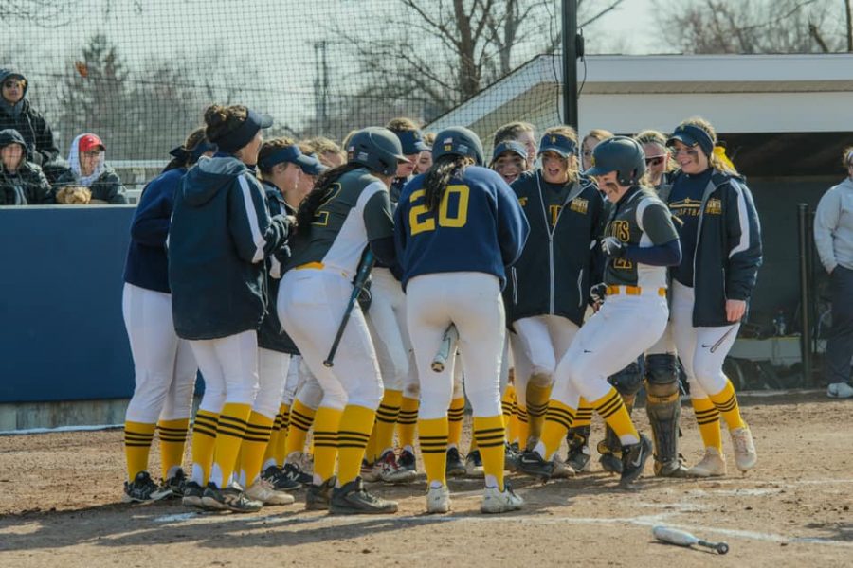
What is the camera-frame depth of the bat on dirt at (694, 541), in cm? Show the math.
Edges: (651, 532), (729, 550)
Physical span parallel to the image plane ≈ 33.9 cm
Span in pixels = √((729 - 651)² + (550 - 532)²) = 80 px
Focal length ≈ 2670 px
Distance = focal length × physical span / span in pixels = 2670 × 33.9 / 80 = 1131.4 cm
